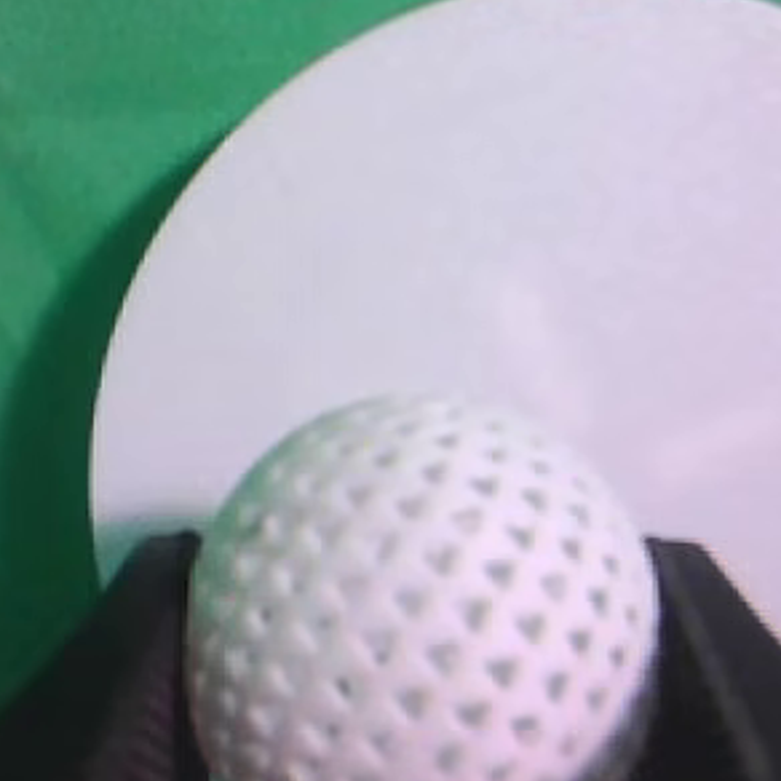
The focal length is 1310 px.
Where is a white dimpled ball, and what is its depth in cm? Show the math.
Position in the image: (421, 624)
Endpoints: (190, 619), (649, 676)
Size in the image = √((649 - 190)² + (676 - 619)²) = 463 px
Actual size ≈ 3.5 cm
Depth = focal length · actual size / size in the image = 1310 · 3.5 / 463 = 9.9 cm
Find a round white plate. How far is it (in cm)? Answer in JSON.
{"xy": [648, 212], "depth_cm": 15.9}
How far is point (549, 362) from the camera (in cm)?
16.2
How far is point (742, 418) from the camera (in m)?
0.161
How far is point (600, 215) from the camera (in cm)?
16.0
